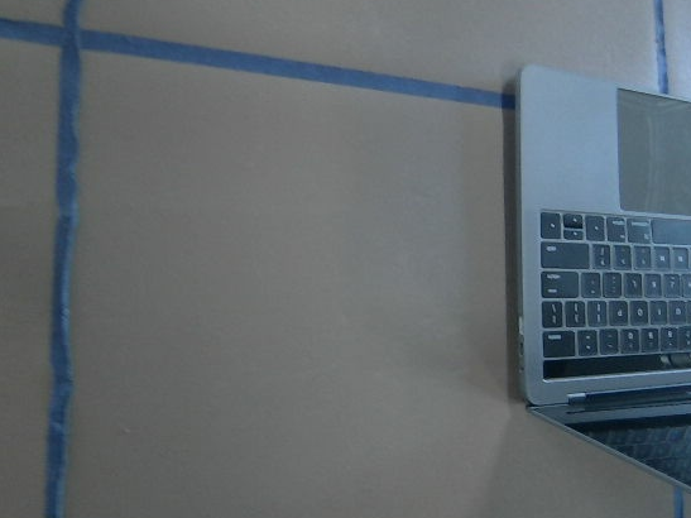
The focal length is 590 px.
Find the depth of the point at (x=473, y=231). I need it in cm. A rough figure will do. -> 36
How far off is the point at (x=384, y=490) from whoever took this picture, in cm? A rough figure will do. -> 32
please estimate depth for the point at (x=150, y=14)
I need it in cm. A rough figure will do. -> 29
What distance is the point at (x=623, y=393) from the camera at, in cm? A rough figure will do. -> 39
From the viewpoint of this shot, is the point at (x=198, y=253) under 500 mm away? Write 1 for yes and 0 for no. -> 1
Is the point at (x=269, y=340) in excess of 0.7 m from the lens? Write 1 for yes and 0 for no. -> 0
